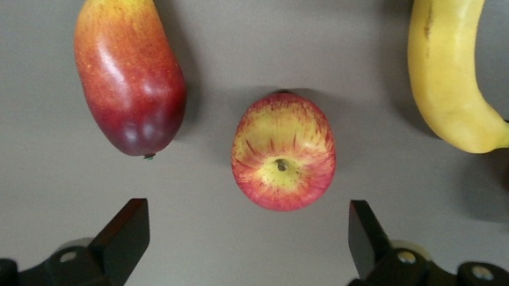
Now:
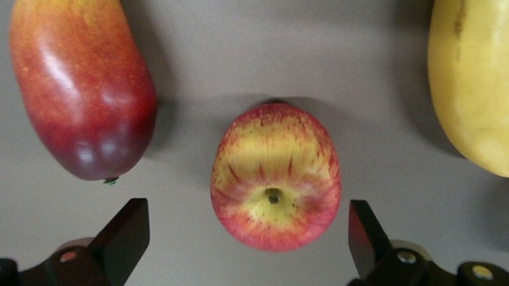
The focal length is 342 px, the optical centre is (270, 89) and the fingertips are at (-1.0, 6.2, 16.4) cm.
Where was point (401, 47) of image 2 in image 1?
[386, 44]
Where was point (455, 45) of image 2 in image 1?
[425, 45]
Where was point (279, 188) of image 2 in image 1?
[286, 158]
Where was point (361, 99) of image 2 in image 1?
[354, 89]
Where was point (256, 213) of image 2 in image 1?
[267, 179]
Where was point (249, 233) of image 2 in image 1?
[262, 195]
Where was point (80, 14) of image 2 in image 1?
[130, 23]
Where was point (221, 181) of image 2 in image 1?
[241, 153]
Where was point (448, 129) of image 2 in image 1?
[424, 113]
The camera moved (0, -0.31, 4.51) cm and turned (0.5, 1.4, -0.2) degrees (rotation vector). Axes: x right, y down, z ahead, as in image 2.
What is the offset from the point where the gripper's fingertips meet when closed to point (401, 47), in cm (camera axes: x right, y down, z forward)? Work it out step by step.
Match in image 1: (386, 44)
Lens distortion: small
With the camera's turn undone = (386, 44) rotated by (-0.5, -1.4, 0.2) degrees = (377, 48)
Disparity in x = 377 − 401 = -24 px
Pixels from centre = 377 − 270 = 107 px
Depth = (focal length × move right − pixels from centre × move ahead) / disparity = (342 × 0 − 107 × 4.51) / (-24) = (0 − 482.57) / (-24) = -482.57 / (-24) = 20.1 cm
Right of the camera = (x − centre x) × depth / focal length = (401 − 270) × 20.1 / 342 = 7.7 cm
Down from the camera = (y − centre y) × depth / focal length = (47 − 89) × 20.1 / 342 = -2.5 cm
Offset = (right, down, depth) − fingertips = (7.7, -2.5, 20.1) − (-1.0, 6.2, 16.4) = (8.7, -8.7, 3.7) cm
Is that point where the fingertips would close? no
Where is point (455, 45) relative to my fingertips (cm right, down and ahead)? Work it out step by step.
Match in image 1: (425, 45)
Lens distortion: small
With the camera's turn undone = (425, 45) rotated by (-0.5, -1.4, 0.2) degrees = (415, 49)
Disparity in x = 415 − 455 = -40 px
Pixels from centre = 415 − 270 = 145 px
Depth = (focal length × move right − pixels from centre × move ahead) / disparity = (342 × 0 − 145 × 4.51) / (-40) = (0 − 653.95) / (-40) = -653.95 / (-40) = 16.3 cm
Right of the camera = (x − centre x) × depth / focal length = (455 − 270) × 16.3 / 342 = 8.8 cm
Down from the camera = (y − centre y) × depth / focal length = (45 − 89) × 16.3 / 342 = -2.1 cm
Offset = (right, down, depth) − fingertips = (8.8, -2.1, 16.3) − (-1.0, 6.2, 16.4) = (9.8, -8.3, -0.1) cm
Is that point where the fingertips would close? no
